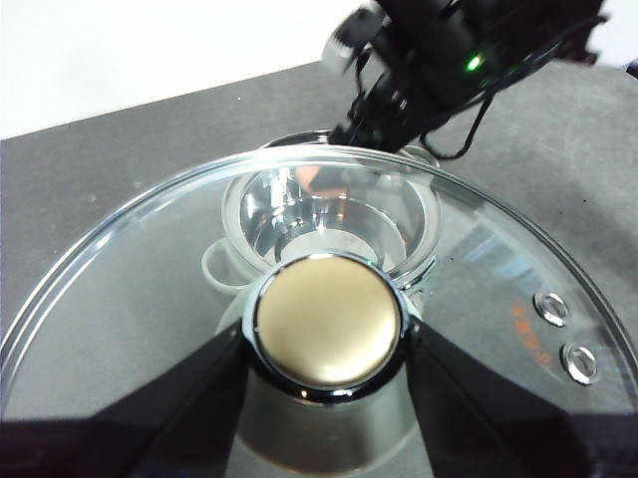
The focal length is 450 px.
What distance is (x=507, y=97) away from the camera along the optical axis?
2.788ft

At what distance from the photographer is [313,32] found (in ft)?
2.842

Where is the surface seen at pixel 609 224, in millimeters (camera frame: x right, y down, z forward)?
(405, -22, 652)

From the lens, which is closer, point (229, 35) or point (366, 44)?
point (366, 44)

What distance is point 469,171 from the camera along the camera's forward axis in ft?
2.354

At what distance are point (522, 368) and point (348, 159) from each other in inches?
15.31

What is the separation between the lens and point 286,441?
0.373ft

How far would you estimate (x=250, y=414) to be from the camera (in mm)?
118

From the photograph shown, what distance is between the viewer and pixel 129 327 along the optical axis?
1.733 ft

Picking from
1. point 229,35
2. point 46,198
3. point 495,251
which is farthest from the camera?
point 229,35

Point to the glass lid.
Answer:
(131, 289)

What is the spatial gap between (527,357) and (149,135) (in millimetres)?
648

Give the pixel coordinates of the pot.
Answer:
(329, 215)

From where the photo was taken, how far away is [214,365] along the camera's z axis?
99 mm

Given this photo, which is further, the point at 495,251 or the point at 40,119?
the point at 40,119

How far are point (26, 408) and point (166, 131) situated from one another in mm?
463

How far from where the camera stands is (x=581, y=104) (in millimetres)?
841

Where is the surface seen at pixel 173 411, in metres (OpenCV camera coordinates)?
(-0.027, 0.031, 0.081)

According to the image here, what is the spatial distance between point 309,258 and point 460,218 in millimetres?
111
